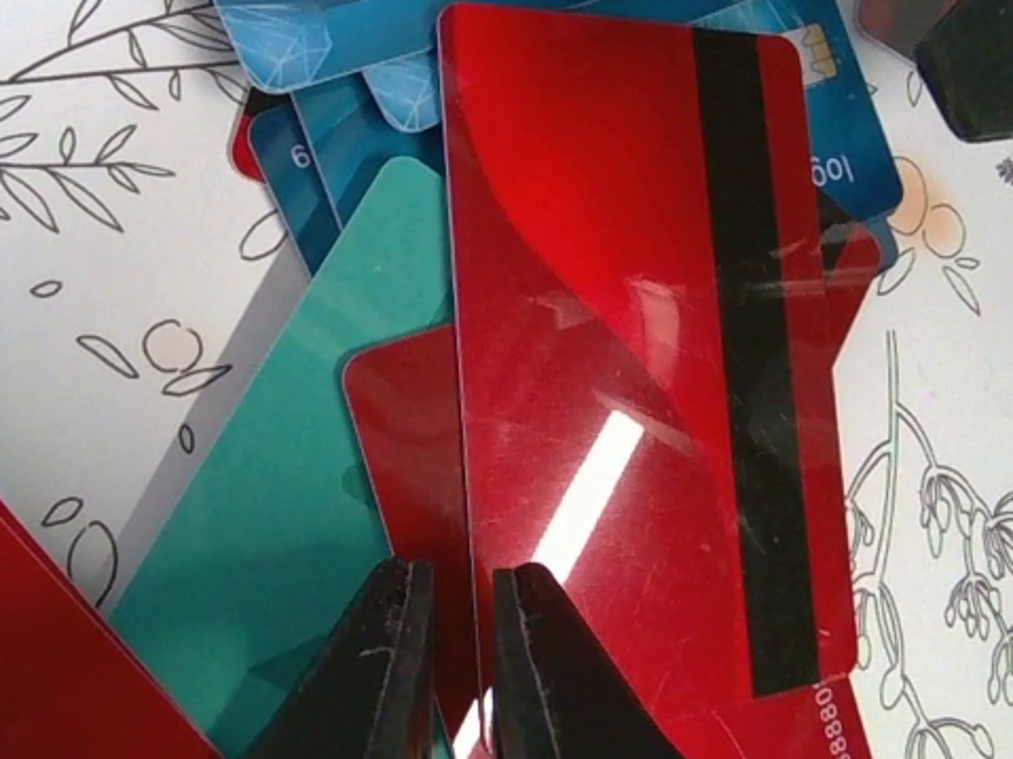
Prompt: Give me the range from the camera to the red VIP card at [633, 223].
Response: Approximately 11.2 cm

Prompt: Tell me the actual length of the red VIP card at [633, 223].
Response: Approximately 8.4 cm

